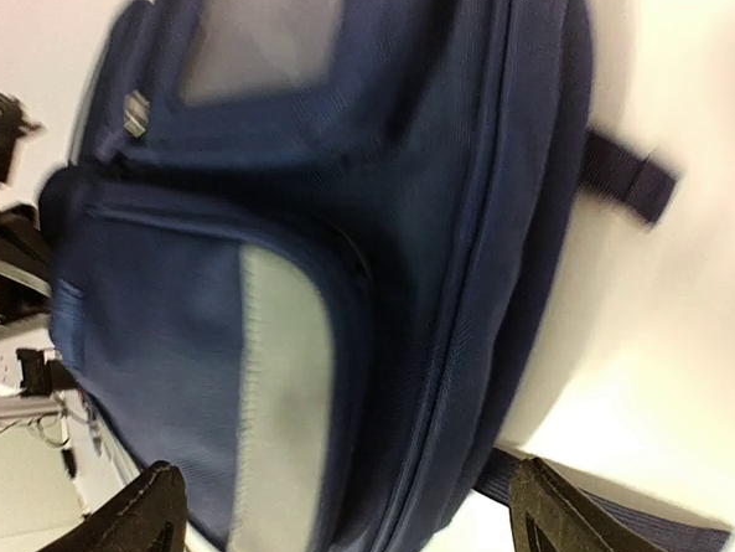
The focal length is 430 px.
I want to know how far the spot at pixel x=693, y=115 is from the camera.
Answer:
5.0 inches
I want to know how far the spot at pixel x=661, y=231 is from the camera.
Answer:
5.4 inches
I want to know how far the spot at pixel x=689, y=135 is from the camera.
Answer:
5.0 inches
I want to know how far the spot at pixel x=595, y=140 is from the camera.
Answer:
5.7 inches
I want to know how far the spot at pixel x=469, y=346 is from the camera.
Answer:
4.9 inches
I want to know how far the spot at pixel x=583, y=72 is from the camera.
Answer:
5.0 inches
